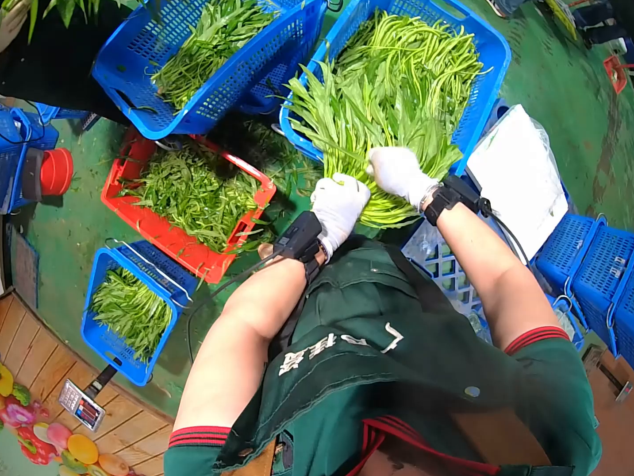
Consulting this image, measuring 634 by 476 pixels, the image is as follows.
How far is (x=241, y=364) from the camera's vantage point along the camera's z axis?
222 mm

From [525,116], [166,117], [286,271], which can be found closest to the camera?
[286,271]

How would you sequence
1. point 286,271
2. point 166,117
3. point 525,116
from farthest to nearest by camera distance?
point 525,116 → point 166,117 → point 286,271

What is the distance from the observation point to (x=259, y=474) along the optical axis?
4.72 inches

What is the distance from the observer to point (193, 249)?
1.00 metres

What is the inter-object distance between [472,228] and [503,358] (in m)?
0.20

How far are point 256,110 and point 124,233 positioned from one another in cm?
103.9

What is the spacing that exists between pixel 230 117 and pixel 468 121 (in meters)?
0.95

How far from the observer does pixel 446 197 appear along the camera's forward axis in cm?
34.9

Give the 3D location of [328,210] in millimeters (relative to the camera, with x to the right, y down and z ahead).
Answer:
(18, -41, 415)

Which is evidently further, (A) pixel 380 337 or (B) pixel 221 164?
(B) pixel 221 164

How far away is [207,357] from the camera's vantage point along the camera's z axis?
0.22 metres

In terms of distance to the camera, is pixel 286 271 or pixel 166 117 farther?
pixel 166 117

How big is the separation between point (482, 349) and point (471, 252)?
171 millimetres

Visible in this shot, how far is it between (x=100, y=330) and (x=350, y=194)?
4.740 feet

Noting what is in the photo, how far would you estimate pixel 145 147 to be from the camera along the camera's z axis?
93.8 centimetres

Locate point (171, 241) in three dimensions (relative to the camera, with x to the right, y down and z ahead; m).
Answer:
(-0.559, 0.008, 0.944)

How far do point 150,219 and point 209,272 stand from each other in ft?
1.18

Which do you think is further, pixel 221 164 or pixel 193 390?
pixel 221 164

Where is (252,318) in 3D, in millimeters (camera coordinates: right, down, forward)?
(-67, 84, 273)

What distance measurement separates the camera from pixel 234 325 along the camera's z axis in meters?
0.26

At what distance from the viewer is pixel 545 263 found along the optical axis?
0.95 meters

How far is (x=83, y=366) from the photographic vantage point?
59.08 inches
